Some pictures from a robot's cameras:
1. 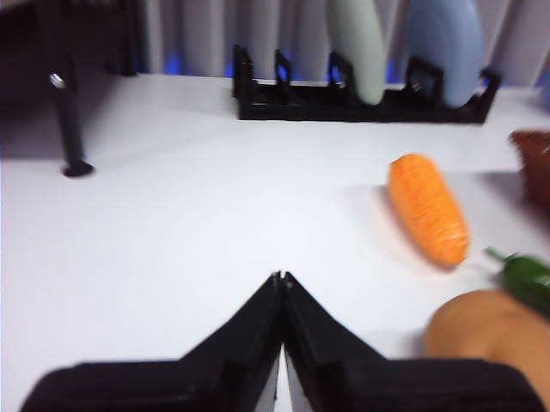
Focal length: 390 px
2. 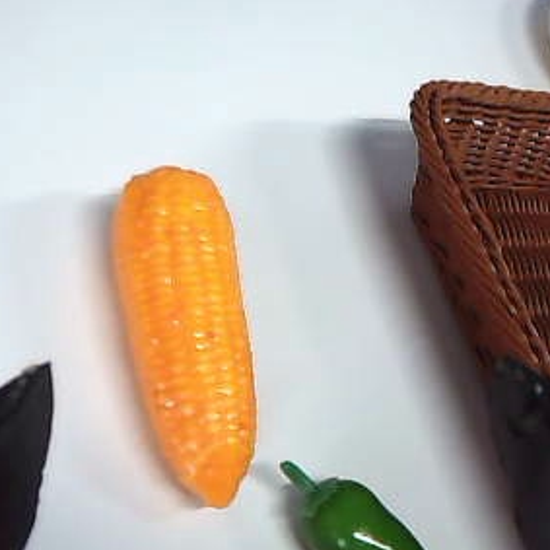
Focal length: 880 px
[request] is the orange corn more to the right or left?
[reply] left
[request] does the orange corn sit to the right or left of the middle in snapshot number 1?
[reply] right
